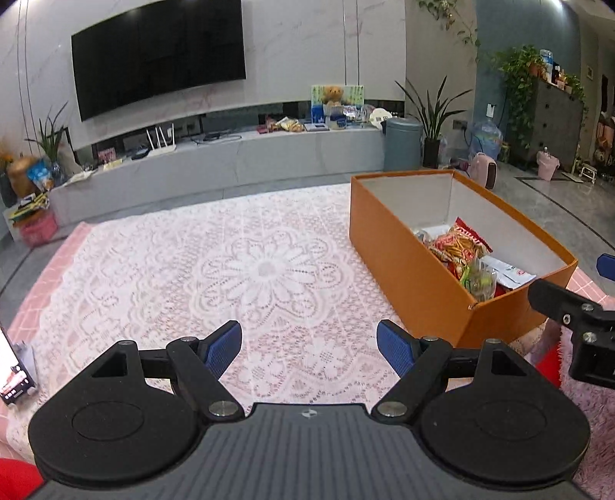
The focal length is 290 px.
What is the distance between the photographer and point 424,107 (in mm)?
1896

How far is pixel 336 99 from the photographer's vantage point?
1.79 m

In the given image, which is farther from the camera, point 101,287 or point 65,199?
point 65,199

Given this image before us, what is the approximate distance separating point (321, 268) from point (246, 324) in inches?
5.87

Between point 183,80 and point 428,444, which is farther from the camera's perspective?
point 183,80

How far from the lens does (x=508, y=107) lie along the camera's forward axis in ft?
6.51

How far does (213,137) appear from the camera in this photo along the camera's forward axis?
176.4 cm

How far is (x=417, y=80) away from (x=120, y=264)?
229.6 cm

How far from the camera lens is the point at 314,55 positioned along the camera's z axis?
1.62 meters

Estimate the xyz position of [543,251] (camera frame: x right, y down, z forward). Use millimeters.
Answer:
(330, -7, 305)

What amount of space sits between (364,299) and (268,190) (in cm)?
148.0

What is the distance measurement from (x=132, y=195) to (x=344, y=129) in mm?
1492

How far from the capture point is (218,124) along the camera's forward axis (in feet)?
6.00

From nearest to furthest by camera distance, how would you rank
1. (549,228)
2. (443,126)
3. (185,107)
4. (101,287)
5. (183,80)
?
(101,287) < (549,228) < (183,80) < (185,107) < (443,126)

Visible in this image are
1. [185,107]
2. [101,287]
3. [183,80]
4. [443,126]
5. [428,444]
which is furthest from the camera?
[443,126]

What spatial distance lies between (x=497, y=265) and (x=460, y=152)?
2.36m

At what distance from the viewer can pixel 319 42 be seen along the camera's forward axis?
5.137 feet

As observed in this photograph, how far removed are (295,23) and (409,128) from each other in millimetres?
1053

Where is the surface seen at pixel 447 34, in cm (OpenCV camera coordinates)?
(113.0, -180.4, 159.8)

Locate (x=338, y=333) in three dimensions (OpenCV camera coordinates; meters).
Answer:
(0.035, 0.093, 0.338)

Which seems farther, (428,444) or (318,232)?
(318,232)

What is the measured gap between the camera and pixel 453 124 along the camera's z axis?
2099 mm

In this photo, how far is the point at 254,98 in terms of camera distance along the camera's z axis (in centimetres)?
173.0
